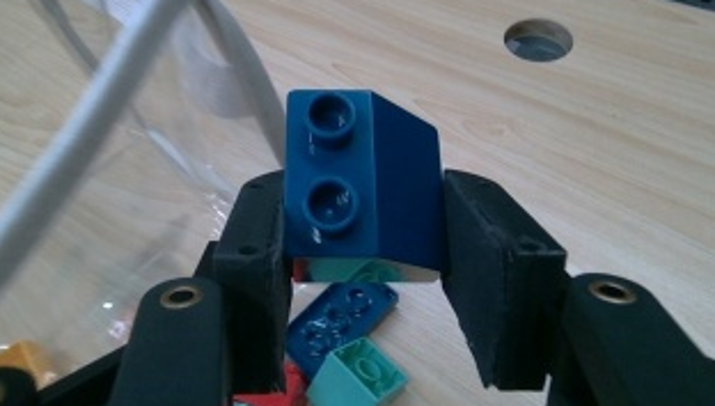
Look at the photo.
Please compute the straight-line distance between the spot at 168,191 and the spot at 690,37.
A) 5.8 inches
B) 15.3 inches
C) 9.4 inches
B) 15.3 inches
I'd like to know the distance between the spot at 1,33 and the spot at 40,150.
A) 7.3 inches
B) 4.5 inches
A) 7.3 inches
From the camera, how far is the spot at 656,232?
A) 23.9 inches
B) 11.4 inches
C) 104.4 inches
D) 49.9 inches
B) 11.4 inches
quick check: the spot at 90,404 or the spot at 1,33 closer to cam?
A) the spot at 90,404
B) the spot at 1,33
A) the spot at 90,404
